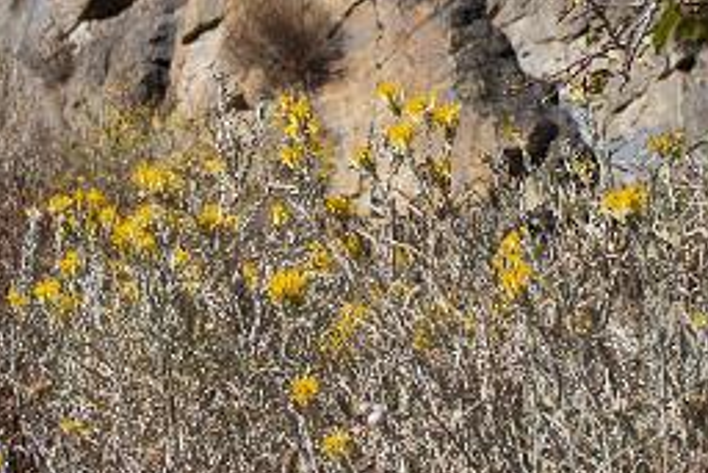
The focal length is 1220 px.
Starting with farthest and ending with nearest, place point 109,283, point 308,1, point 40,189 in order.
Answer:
point 308,1, point 40,189, point 109,283

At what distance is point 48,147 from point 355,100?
2051mm

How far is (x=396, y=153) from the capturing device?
2.23 meters

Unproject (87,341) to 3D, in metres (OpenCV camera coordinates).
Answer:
(-0.56, 0.22, 2.60)

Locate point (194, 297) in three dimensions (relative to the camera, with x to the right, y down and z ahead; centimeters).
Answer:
(-31, 12, 240)

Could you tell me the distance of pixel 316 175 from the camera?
2.48 meters

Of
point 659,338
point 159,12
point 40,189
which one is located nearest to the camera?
point 659,338

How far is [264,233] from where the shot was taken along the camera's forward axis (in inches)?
107

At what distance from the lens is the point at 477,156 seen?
288 cm

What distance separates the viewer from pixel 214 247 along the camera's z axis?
2.41m

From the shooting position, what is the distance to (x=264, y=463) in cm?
218

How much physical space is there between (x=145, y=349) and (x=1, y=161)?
427cm

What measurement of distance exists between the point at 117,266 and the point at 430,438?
1101 mm

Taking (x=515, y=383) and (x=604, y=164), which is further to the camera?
(x=604, y=164)

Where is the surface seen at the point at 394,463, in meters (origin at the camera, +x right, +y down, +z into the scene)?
(0.07, 0.37, 2.05)

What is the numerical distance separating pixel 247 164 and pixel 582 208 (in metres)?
0.78

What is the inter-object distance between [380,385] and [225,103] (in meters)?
0.83

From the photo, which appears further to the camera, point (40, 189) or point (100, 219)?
point (40, 189)

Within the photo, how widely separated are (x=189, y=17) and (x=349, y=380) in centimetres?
801

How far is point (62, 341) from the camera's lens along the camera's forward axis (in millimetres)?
2786

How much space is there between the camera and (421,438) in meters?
2.09

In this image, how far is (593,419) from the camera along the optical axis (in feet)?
5.98

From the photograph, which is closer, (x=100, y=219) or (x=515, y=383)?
(x=515, y=383)
